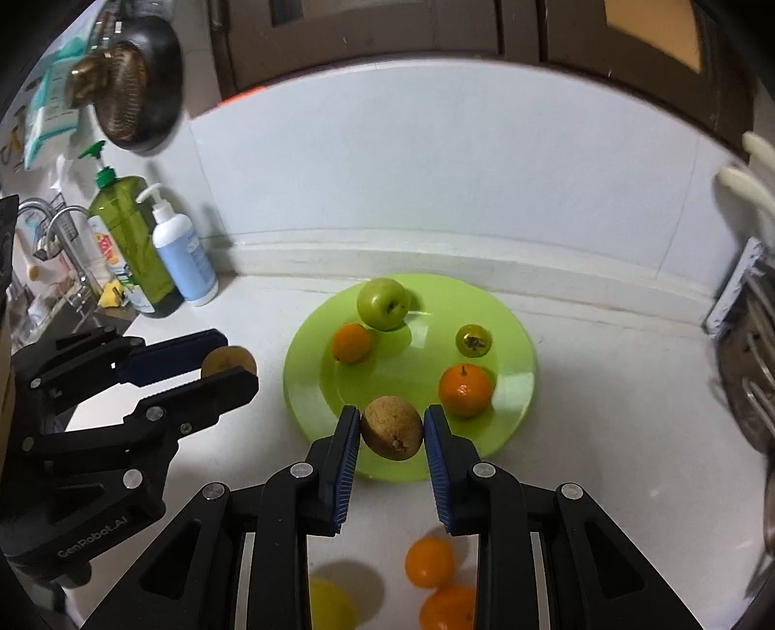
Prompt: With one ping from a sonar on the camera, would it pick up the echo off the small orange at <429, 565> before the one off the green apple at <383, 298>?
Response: yes

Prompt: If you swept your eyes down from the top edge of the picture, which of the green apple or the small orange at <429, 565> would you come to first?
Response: the green apple

